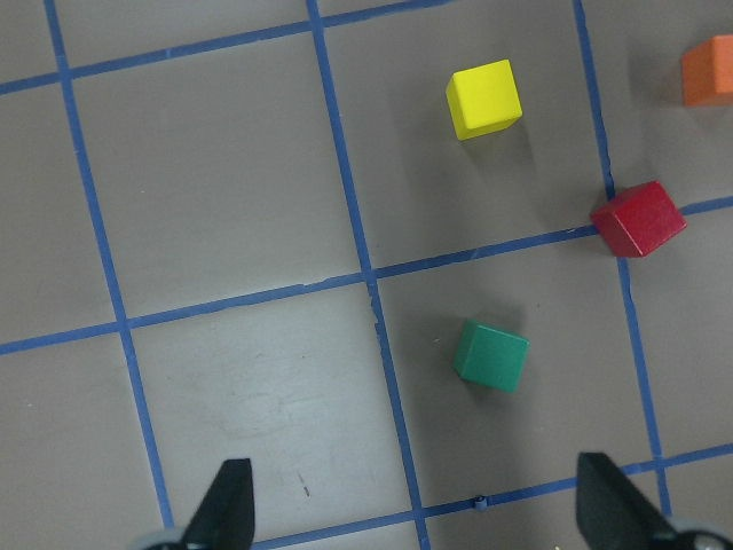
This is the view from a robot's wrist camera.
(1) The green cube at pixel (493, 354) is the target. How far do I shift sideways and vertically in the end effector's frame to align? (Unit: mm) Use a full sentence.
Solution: The gripper should go 96 mm to the right and 43 mm down.
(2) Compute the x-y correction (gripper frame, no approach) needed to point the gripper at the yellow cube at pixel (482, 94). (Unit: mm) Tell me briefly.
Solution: It's 81 mm to the right and 178 mm up.
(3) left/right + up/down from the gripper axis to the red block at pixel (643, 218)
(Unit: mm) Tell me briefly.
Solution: You'd move 218 mm to the right and 76 mm up.
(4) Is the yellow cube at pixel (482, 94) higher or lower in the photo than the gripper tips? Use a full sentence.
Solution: The yellow cube at pixel (482, 94) is higher in the photo.
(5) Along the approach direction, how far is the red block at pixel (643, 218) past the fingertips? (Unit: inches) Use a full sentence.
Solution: For the fingertips to be even with the red block at pixel (643, 218), the arm must advance 12 in.
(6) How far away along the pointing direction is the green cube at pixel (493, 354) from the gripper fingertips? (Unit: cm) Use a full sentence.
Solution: The forward distance from the fingertips along the tool axis to the green cube at pixel (493, 354) is 30 cm.
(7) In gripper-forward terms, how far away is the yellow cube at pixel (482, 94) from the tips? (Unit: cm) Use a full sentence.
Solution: The forward offset of the yellow cube at pixel (482, 94) from the gripper's fingertips along the gripper's pointing direction is 30 cm.
